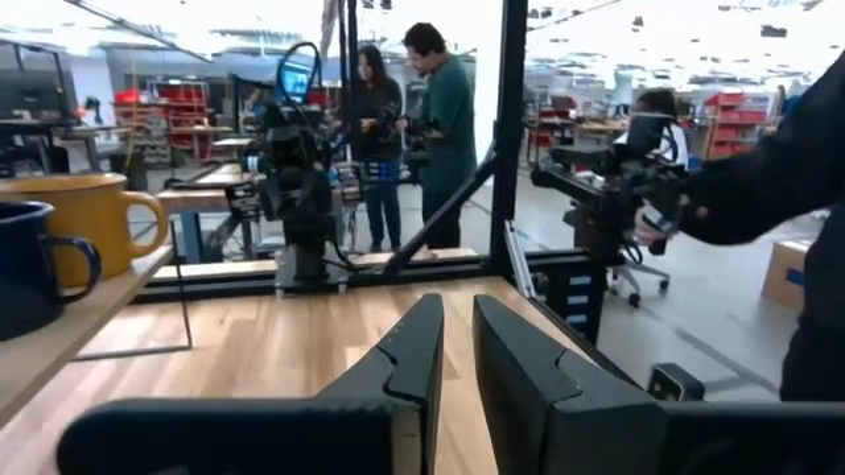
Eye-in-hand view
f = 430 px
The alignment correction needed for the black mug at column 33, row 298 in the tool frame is 31.4 cm left and 9.8 cm down.
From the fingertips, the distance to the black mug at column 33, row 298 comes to 38.3 cm.
